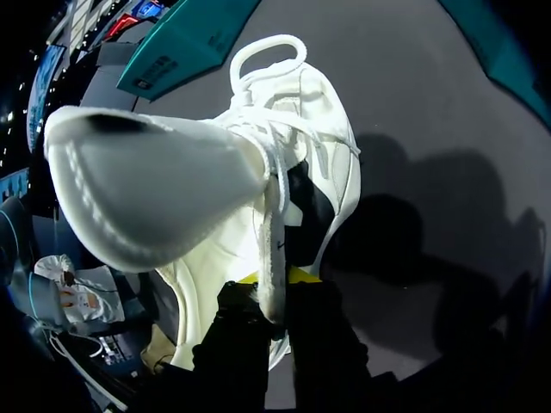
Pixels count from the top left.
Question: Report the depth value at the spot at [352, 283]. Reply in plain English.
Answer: 13.9 cm.

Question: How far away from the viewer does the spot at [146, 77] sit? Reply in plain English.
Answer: 27.0 cm or so.

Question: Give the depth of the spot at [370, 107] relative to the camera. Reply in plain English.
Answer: 14.1 cm from the camera.

